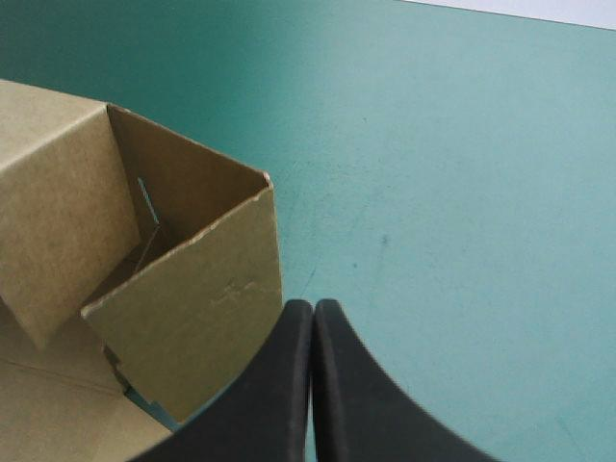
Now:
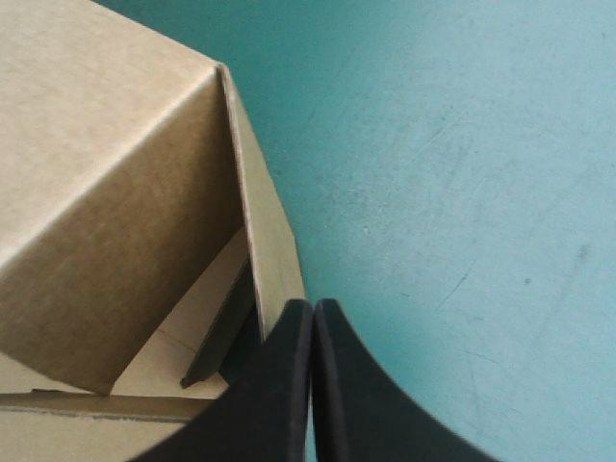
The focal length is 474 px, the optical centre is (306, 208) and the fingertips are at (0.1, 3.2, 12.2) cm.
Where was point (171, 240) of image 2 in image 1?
[85, 220]
